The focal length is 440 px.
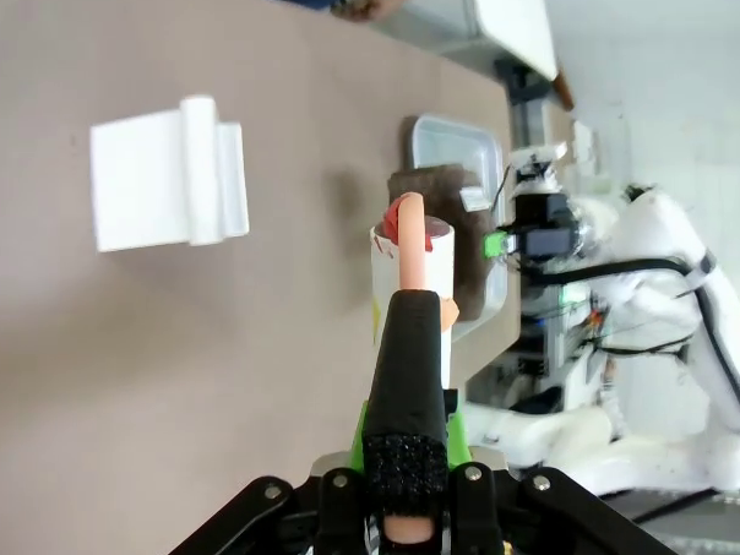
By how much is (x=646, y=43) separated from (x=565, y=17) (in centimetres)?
66.2

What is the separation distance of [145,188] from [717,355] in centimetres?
72.8

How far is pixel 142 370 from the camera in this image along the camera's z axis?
34.7 centimetres

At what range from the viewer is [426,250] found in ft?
0.644

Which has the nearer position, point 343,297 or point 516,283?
point 343,297

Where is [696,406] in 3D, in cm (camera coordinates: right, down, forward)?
(243.5, 95.3, 259.2)

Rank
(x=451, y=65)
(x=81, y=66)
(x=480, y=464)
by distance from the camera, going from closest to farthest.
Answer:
(x=480, y=464)
(x=81, y=66)
(x=451, y=65)

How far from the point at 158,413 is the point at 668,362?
133.89 inches

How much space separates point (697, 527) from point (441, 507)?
4.030 metres

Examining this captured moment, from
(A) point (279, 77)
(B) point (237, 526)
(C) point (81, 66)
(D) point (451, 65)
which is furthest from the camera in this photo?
(D) point (451, 65)

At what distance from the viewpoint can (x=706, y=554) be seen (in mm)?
2158

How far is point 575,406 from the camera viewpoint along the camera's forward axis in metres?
2.003

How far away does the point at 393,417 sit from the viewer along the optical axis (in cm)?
10.6

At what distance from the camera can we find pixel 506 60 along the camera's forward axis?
300.5 cm

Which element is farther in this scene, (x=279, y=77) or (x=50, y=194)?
(x=279, y=77)

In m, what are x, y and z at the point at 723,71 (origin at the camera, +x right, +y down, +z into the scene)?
(2.525, -1.482, 2.205)

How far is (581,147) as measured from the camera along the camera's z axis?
2075 millimetres

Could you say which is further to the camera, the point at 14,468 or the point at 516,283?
the point at 516,283

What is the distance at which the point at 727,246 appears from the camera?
2.468 m

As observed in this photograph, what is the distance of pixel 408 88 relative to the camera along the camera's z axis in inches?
25.03

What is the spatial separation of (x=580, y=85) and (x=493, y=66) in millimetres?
768

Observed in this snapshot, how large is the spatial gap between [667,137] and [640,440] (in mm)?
2872

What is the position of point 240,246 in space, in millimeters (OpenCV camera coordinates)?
(-127, -30, 426)
